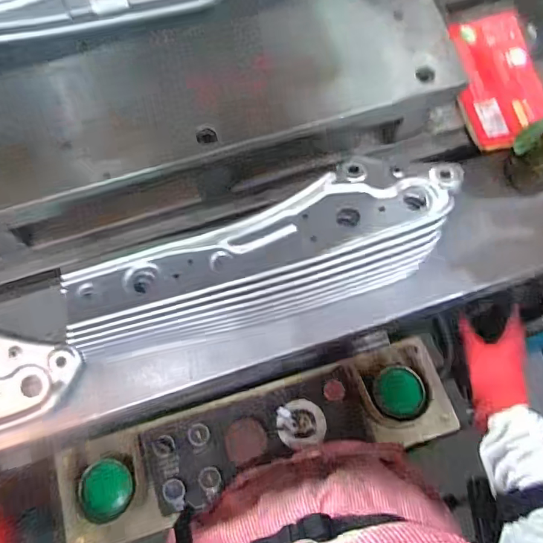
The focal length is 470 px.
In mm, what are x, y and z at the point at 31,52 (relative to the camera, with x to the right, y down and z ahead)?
(-244, -221, 484)

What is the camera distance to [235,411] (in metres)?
0.656

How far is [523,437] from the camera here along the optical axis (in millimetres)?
460

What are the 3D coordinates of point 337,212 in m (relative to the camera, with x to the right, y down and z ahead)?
(0.072, -0.063, 0.515)

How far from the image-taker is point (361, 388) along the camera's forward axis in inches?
26.21

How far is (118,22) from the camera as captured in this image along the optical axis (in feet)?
1.602

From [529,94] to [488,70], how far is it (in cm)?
6.4

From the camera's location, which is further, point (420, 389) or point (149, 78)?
point (420, 389)

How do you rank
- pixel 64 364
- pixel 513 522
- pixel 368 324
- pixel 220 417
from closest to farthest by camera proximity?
pixel 513 522 → pixel 64 364 → pixel 368 324 → pixel 220 417

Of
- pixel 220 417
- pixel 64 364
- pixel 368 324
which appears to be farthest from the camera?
pixel 220 417

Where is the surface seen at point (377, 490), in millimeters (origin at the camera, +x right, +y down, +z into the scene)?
(104, 214, 447)

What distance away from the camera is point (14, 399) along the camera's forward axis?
1.714ft

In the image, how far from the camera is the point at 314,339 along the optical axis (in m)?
0.578

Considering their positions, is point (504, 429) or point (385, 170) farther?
point (385, 170)

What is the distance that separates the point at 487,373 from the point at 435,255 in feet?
0.542

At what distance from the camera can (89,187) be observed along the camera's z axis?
0.565m

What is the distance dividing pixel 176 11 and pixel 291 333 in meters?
0.375

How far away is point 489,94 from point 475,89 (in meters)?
0.020

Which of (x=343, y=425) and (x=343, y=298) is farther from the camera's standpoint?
(x=343, y=425)

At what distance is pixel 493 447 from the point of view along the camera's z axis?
1.541 ft

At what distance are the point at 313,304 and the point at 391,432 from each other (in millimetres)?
236

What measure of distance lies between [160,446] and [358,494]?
0.316 meters

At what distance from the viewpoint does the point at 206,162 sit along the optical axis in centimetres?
60.8
